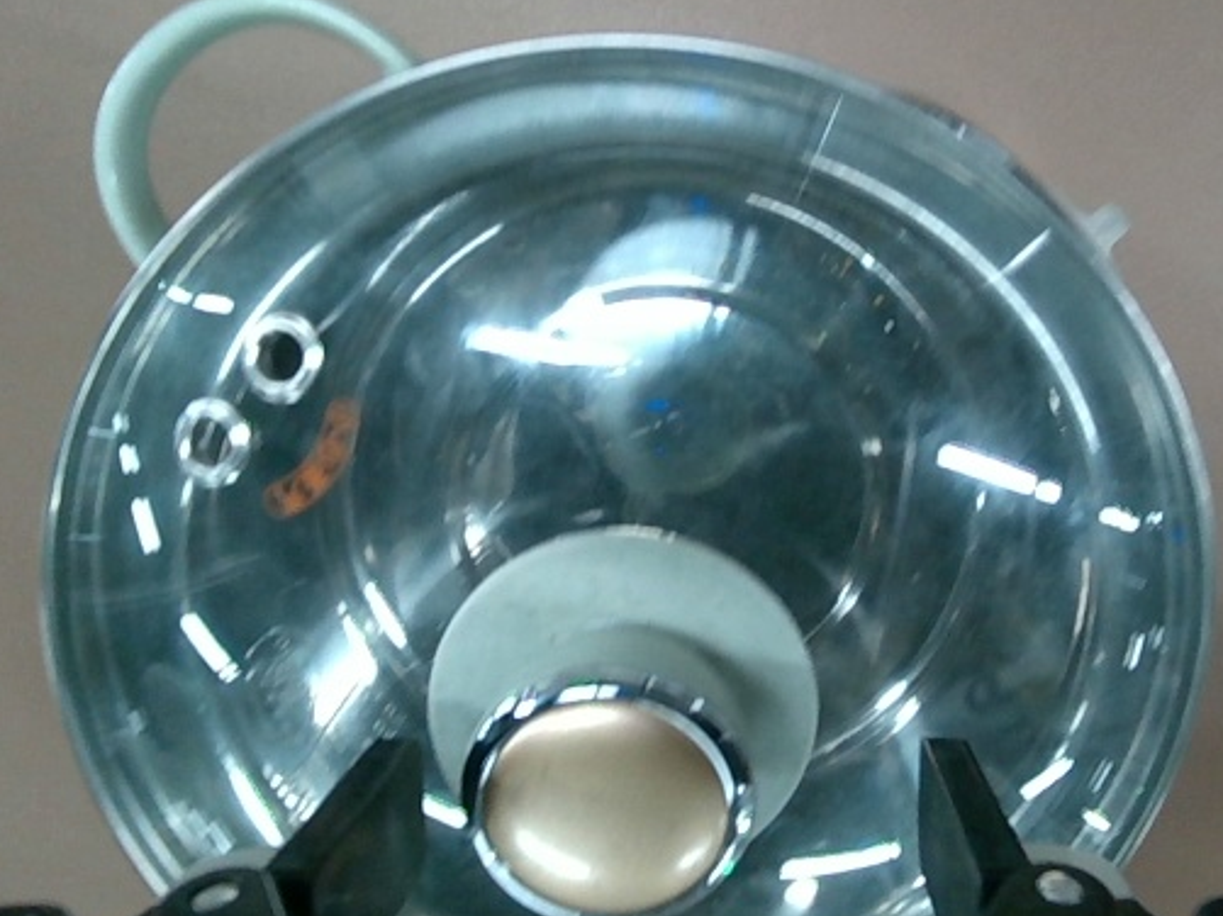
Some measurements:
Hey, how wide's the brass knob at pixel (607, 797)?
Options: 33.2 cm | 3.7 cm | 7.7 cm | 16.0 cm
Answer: 3.7 cm
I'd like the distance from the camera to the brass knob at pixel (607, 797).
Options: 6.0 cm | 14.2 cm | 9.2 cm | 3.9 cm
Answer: 14.2 cm
